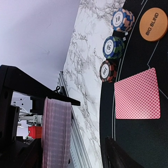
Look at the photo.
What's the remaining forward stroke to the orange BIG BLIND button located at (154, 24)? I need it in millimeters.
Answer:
Approximately 78 mm.
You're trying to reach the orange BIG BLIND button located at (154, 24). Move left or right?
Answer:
Right.
